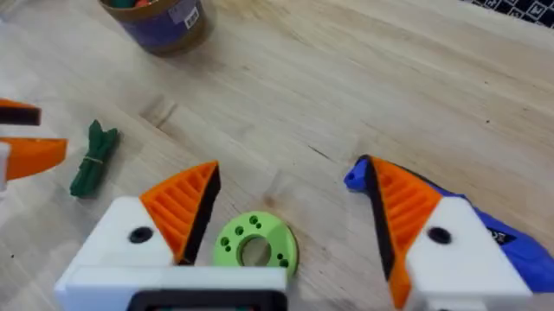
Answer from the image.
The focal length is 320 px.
depth of the point at column 103, row 199 relative to the point at column 155, row 269, how much more
Answer in a sentence. -> Behind the point at column 155, row 269, at a greater camera distance, sits the point at column 103, row 199, by 282 millimeters.
The point at column 338, row 121: less than 300 millimeters from camera? -> nope
Who is nearer to the camera, the point at column 76, row 107 or the point at column 298, row 276? Answer in a sentence. -> In the depth comparison of the point at column 76, row 107 and the point at column 298, row 276, the closer one is the point at column 298, row 276.
Quick one: depth of the point at column 532, row 76? Answer in a sentence. -> Relative to the camera, the point at column 532, row 76 sits at a depth of 391 millimeters.
what depth is the point at column 286, row 161 at
Answer in a sentence. -> The distance between the lens and the point at column 286, row 161 is 393 millimeters.
Not the pixel distance, the real one: how far is the point at column 103, row 199 from the point at column 338, row 121? Answer in a sentence. -> The distance from the point at column 103, row 199 to the point at column 338, row 121 is 318 millimeters.
